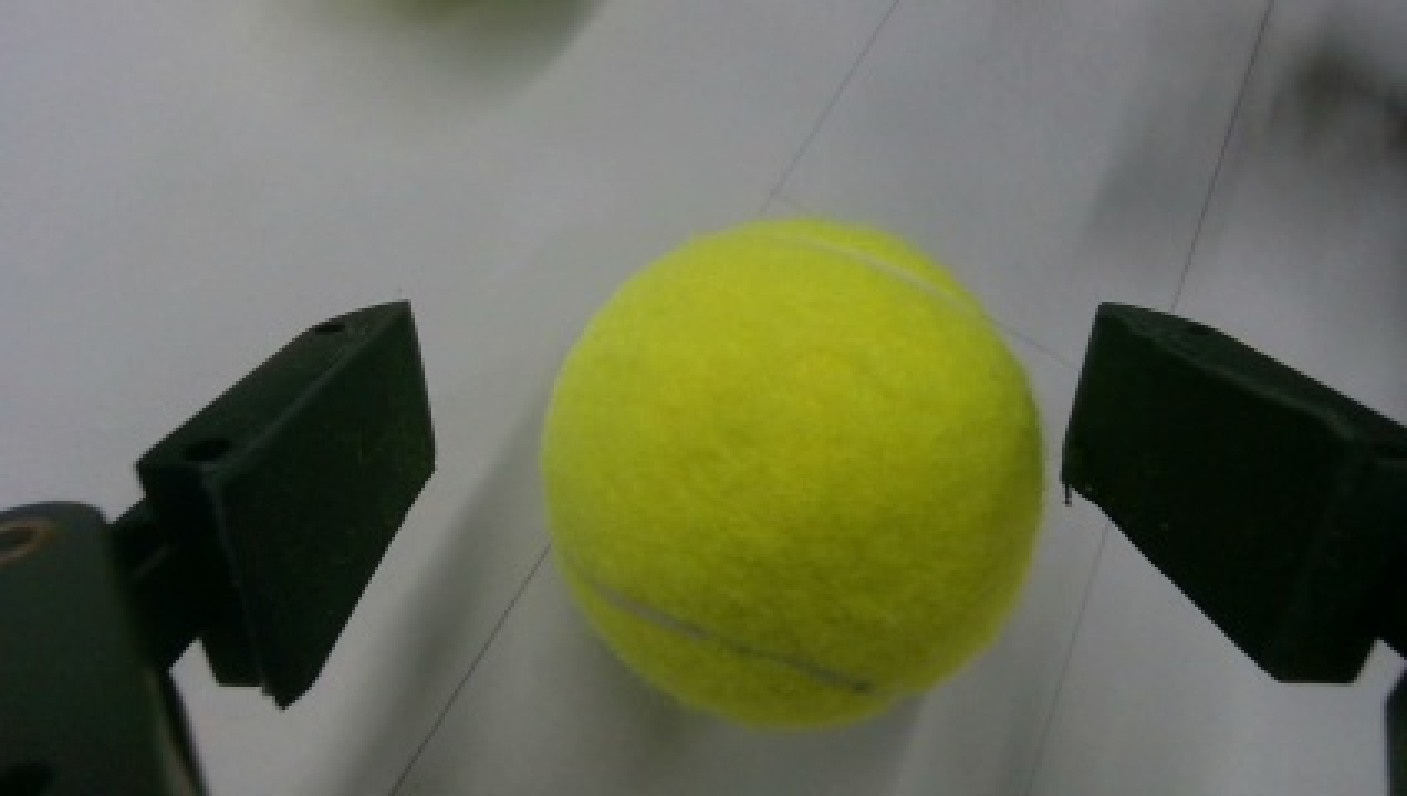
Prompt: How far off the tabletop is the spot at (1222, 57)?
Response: 0.0 cm

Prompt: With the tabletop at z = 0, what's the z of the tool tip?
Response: 3.0 cm

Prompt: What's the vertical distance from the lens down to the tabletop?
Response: 12.7 cm

